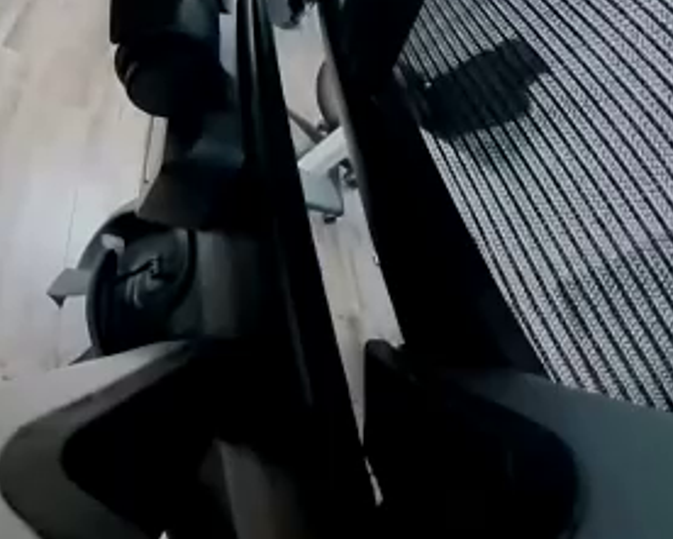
- the point at 67,30 distance to camera: 88.2 cm
- camera-nearest of the point at 49,332 and the point at 354,220: the point at 49,332
- the point at 54,249 z distance from camera: 77.3 cm
- sensor-to-point at 42,203 distance: 76.7 cm
- the point at 340,291 depth estimate: 149.5 cm
